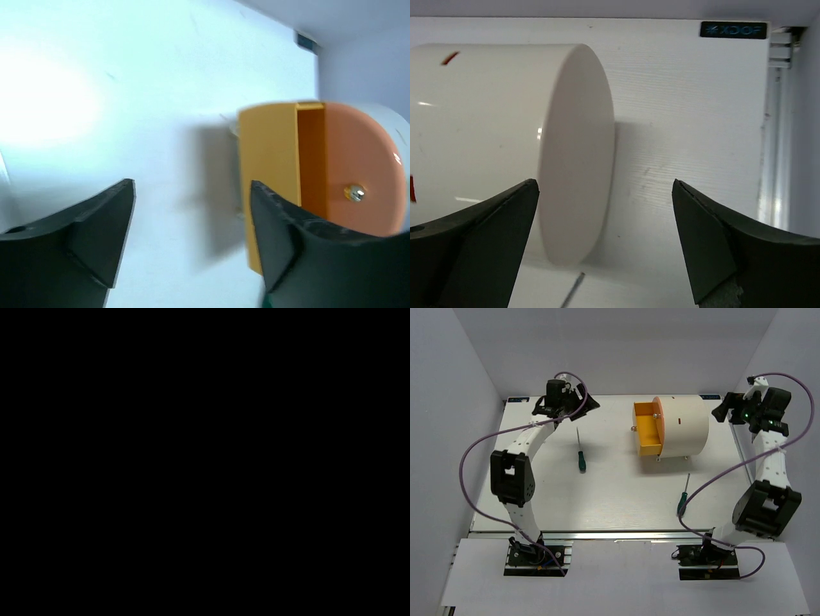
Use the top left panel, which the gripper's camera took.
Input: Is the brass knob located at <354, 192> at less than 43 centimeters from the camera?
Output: yes
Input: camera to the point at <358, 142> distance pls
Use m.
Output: approximately 0.294 meters
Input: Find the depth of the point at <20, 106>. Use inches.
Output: approximately 9.9 inches
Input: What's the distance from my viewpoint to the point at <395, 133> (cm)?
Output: approximately 30.2 centimeters
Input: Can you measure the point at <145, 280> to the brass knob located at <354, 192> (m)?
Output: approximately 0.295 meters
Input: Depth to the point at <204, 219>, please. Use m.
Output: approximately 0.419 meters
